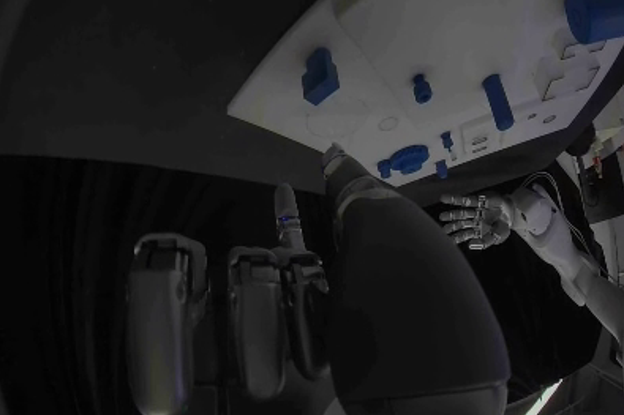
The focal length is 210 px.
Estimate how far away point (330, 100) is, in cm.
17.6
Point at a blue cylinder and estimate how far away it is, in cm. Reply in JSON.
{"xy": [498, 101], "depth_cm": 13.3}
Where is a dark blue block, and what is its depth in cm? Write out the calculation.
Position in the image: (319, 81)
Endpoints: (316, 51), (323, 100)
Size in pixels = √((323 − 316)² + (100 − 51)²) = 49 px
Actual size ≈ 2.9 cm
Distance = focal length × actual size ÷ size in pixels = 210 × 2.9 ÷ 49 = 12.4 cm
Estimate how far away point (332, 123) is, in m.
0.212
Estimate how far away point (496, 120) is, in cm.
13.6
